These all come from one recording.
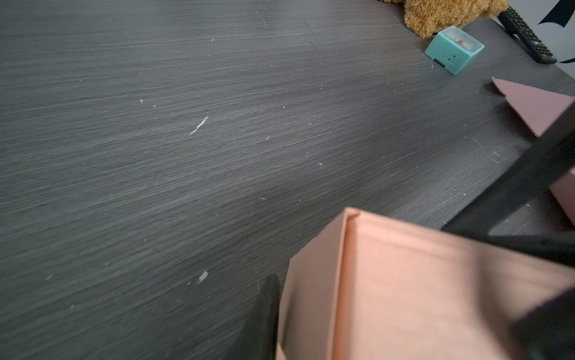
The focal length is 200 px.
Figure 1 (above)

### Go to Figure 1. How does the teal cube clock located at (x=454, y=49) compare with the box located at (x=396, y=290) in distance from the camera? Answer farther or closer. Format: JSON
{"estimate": "farther"}

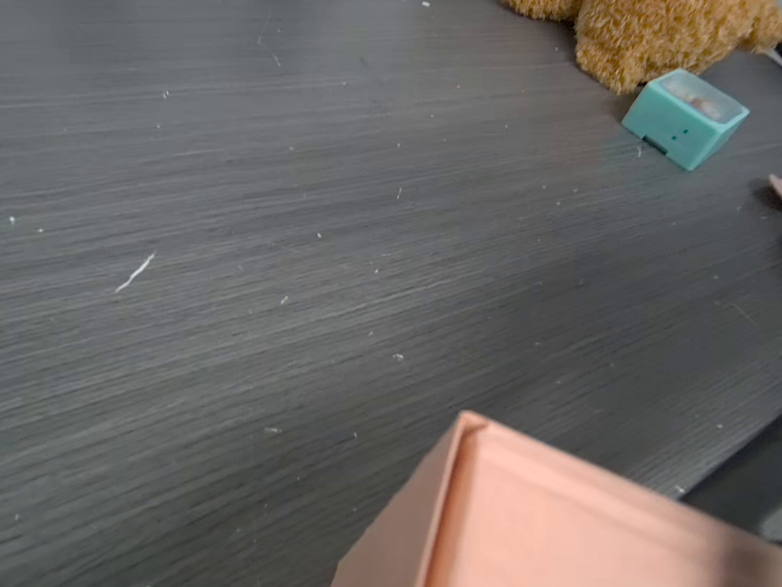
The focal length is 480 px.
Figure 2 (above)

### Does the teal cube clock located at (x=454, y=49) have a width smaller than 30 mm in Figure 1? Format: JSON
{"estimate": false}

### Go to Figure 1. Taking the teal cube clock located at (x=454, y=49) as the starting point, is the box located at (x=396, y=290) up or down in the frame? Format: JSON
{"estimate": "down"}

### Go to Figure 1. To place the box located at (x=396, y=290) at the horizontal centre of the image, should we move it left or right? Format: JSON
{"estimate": "left"}

